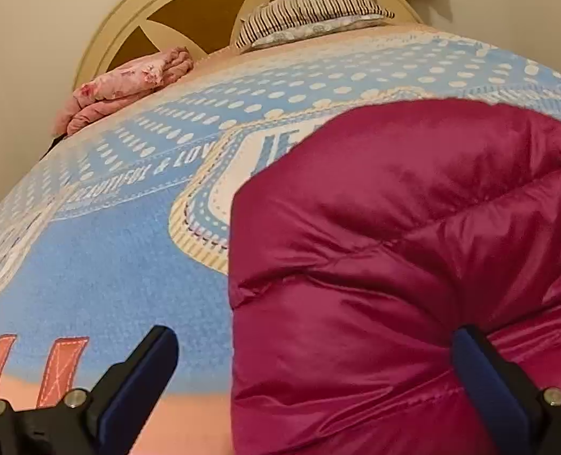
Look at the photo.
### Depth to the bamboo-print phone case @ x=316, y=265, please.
not in the image

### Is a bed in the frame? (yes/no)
yes

